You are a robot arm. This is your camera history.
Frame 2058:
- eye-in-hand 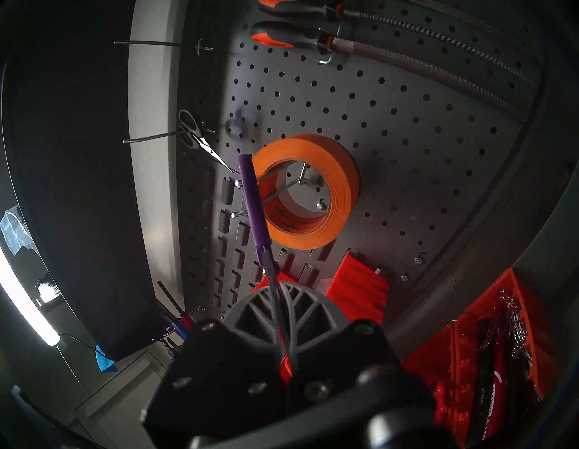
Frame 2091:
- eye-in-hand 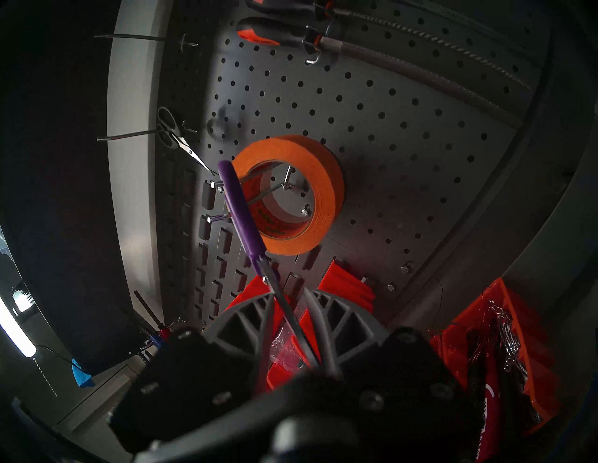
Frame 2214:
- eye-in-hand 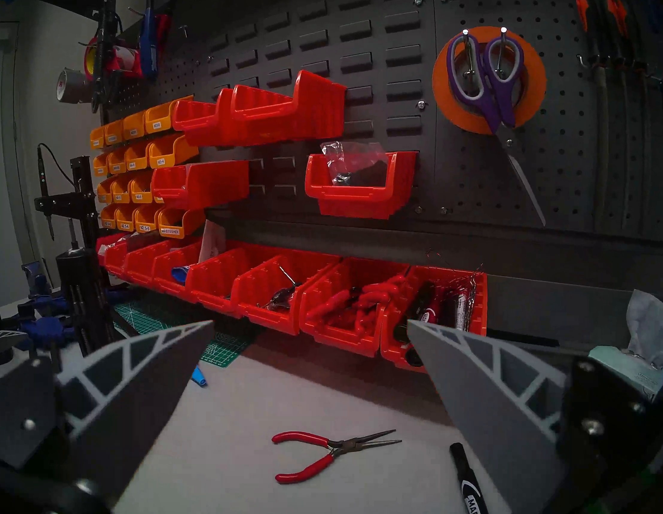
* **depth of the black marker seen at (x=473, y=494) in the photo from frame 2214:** 24 cm
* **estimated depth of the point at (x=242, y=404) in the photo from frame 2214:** 38 cm
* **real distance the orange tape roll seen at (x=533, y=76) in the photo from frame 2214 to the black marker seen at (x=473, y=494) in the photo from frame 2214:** 41 cm
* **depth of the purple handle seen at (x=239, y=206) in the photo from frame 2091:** 13 cm
